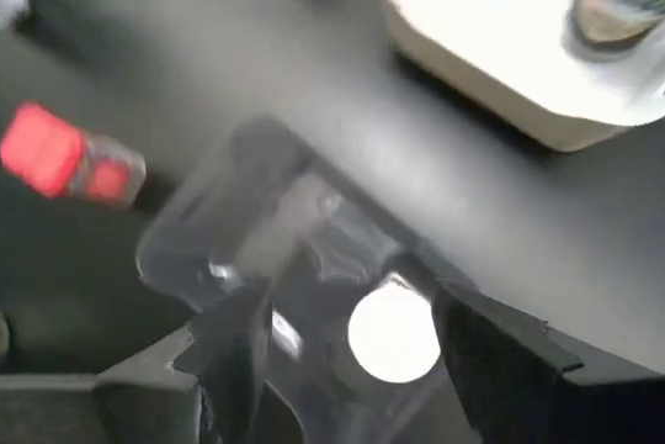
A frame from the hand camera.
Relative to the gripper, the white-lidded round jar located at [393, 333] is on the right.
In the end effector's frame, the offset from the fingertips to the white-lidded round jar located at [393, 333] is 0.026 m to the right, 0.059 m down and 0.061 m forward.
